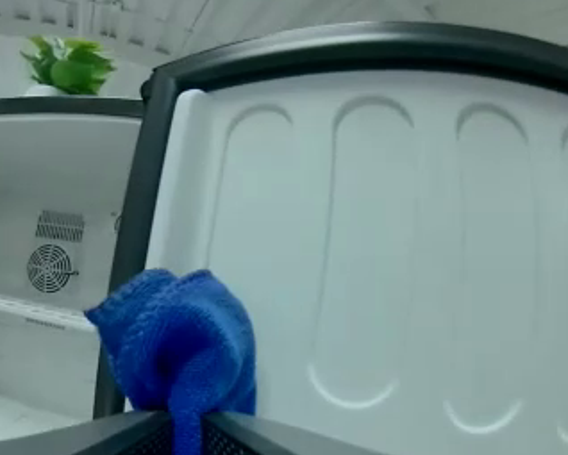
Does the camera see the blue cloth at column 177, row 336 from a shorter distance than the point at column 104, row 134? Yes
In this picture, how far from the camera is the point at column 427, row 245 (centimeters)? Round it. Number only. 12
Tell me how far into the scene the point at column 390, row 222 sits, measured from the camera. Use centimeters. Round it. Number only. 13
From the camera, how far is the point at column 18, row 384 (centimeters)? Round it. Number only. 25
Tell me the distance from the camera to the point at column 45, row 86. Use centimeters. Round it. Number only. 27
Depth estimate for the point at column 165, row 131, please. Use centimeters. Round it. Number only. 15
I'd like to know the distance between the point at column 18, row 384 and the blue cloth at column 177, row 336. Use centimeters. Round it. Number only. 48
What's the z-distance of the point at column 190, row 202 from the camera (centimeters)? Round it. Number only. 14
